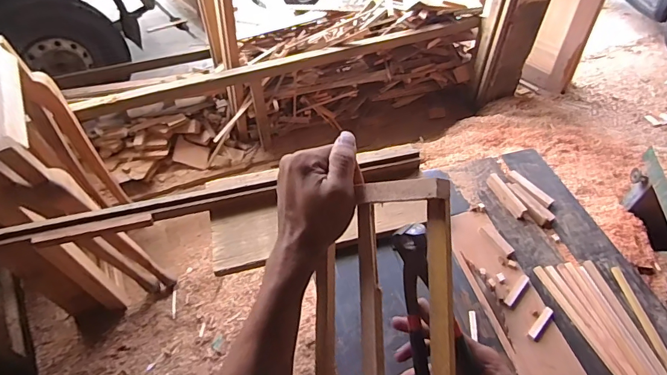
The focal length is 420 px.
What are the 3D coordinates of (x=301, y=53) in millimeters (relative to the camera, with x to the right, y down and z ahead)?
(-142, -658, 2089)

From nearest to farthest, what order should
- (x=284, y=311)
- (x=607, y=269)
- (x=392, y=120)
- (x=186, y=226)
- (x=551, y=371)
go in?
(x=284, y=311), (x=551, y=371), (x=607, y=269), (x=186, y=226), (x=392, y=120)

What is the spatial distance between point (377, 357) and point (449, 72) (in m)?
2.47

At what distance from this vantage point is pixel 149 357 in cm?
160.6

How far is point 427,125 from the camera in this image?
264.4 cm

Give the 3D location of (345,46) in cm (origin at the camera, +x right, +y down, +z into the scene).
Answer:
(7.3, -73.5, 218.5)

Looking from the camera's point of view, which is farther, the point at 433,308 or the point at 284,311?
the point at 284,311

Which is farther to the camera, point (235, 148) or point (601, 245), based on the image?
point (235, 148)

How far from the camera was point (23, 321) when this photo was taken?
5.837ft

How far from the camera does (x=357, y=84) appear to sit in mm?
2322

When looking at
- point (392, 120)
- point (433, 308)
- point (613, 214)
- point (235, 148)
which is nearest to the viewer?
point (433, 308)

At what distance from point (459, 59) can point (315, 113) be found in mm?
1006

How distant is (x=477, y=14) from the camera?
7.638 ft

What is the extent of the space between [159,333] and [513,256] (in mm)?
1388

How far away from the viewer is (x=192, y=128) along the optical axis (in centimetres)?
218.8

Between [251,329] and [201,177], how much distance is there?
1965 millimetres

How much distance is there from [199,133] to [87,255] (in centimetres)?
79.3

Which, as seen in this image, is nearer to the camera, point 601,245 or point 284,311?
point 284,311

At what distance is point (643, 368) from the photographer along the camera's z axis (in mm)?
743

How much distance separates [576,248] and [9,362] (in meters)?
1.86

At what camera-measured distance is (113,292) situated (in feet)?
5.93

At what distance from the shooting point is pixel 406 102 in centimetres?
250.3

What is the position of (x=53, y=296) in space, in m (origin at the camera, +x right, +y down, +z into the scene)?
(-1.015, 0.402, 1.679)
